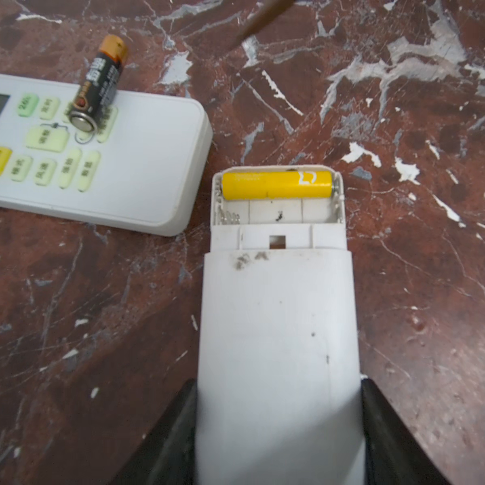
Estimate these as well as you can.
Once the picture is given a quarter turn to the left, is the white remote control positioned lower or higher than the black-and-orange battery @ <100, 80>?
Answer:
Higher
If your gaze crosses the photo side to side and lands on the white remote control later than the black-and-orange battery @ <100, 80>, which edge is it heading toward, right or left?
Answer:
Right
